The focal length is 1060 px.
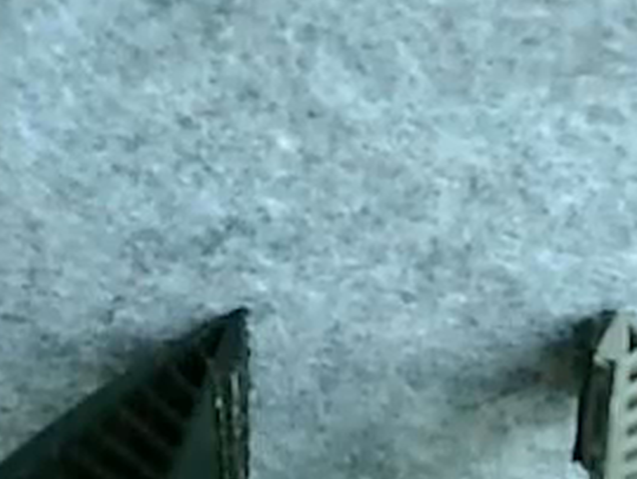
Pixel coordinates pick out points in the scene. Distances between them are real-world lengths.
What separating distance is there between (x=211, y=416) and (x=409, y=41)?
4.8 centimetres

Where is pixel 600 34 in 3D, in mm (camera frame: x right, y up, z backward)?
(32, 23, -119)

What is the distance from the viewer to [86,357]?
5.73 inches

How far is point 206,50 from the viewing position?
0.393 ft

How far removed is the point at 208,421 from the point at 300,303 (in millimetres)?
26

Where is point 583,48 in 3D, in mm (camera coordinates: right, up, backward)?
(30, 22, -120)

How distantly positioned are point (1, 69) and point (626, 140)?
2.91 inches

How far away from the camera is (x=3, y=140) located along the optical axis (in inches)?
4.99

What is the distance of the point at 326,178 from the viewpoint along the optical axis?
5.11 inches

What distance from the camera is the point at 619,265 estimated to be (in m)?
0.138

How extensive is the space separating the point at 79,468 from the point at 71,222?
3.7 centimetres

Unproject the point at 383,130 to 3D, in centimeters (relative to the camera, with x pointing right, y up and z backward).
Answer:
(0.8, 1.3, -12.6)

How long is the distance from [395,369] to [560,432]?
2.7cm

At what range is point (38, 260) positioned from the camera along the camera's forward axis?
13.7cm

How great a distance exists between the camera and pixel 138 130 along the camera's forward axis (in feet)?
0.413

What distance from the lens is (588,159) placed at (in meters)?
0.129

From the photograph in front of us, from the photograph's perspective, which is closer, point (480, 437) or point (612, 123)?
point (612, 123)

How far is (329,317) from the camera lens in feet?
0.466

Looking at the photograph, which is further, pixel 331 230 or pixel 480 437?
pixel 480 437
